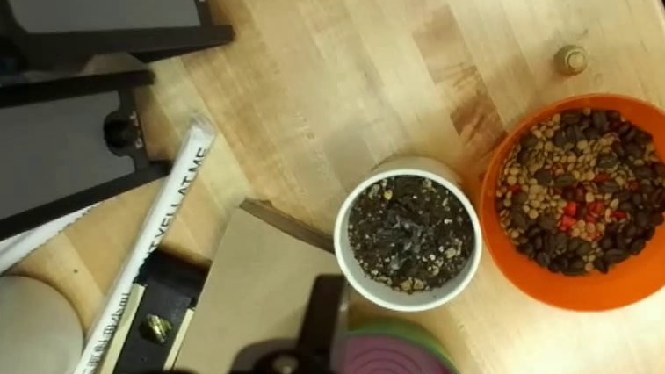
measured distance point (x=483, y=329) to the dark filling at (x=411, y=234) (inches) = 3.6
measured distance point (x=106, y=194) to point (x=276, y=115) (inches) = 4.2
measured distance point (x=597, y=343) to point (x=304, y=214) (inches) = 8.1
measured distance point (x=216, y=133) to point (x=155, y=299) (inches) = 4.7
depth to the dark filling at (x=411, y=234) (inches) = 14.6
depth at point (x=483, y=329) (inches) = 16.0
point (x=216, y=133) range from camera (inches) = 16.2
